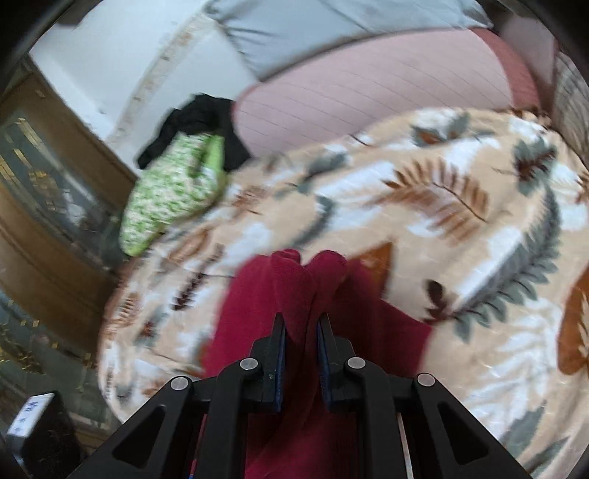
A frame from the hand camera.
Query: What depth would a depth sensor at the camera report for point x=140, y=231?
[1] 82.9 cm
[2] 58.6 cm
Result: 2
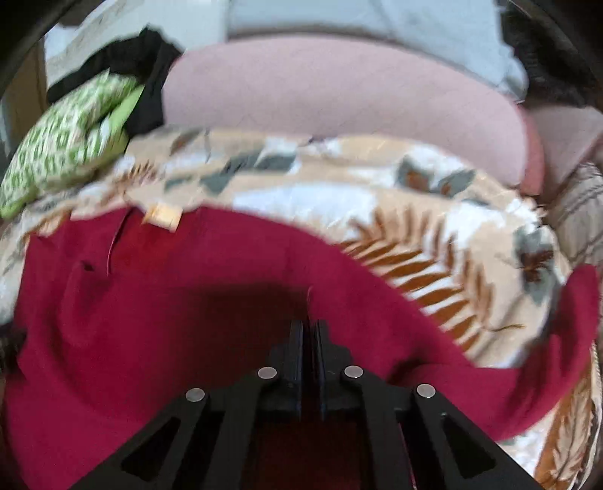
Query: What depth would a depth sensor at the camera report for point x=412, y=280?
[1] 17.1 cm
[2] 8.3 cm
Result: 1
